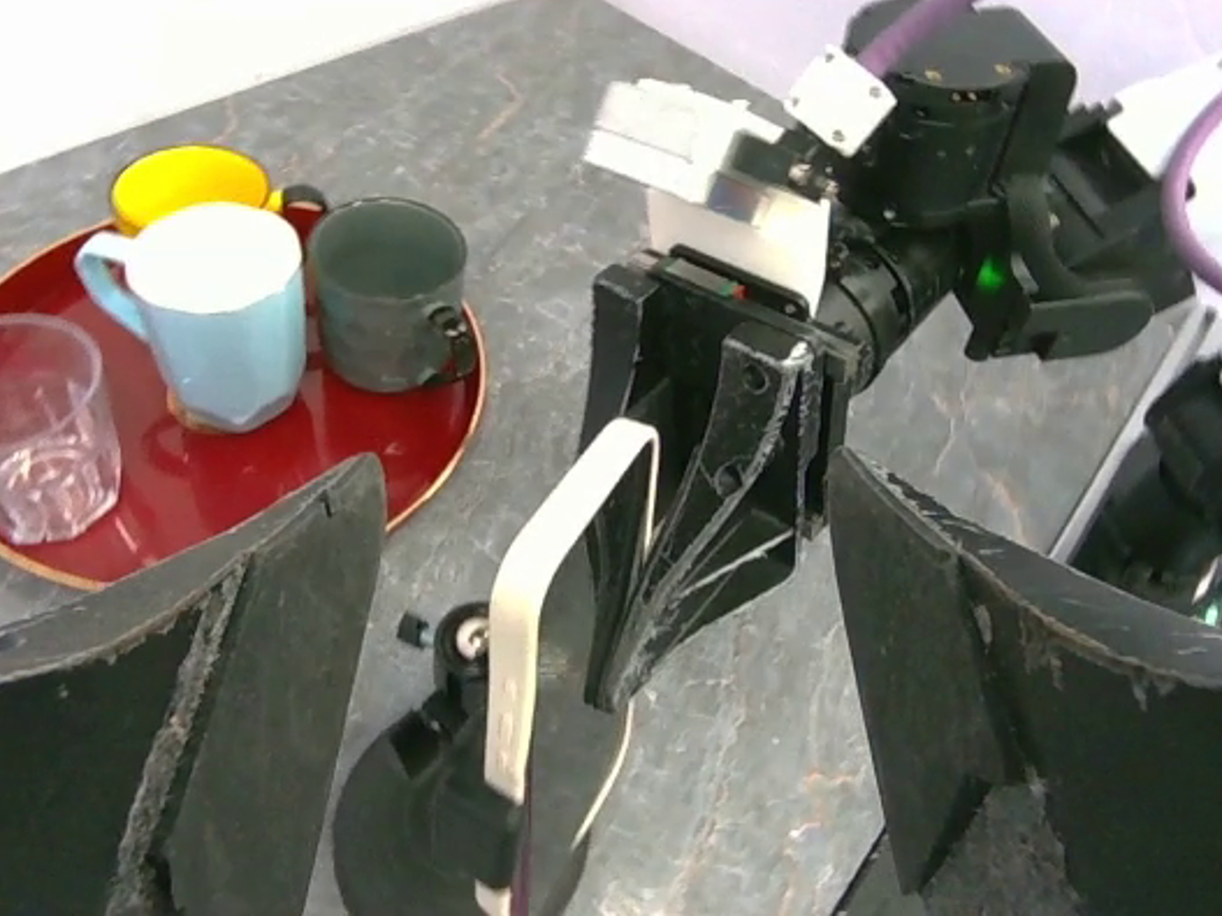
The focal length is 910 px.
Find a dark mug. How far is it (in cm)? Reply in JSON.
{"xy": [388, 260], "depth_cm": 56.0}
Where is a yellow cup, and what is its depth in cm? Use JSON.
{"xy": [172, 179], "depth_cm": 54.1}
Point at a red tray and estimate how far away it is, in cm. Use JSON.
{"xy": [193, 485], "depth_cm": 49.7}
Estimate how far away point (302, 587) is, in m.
0.110
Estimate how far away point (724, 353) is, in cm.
25.3
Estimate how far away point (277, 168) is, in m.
0.694
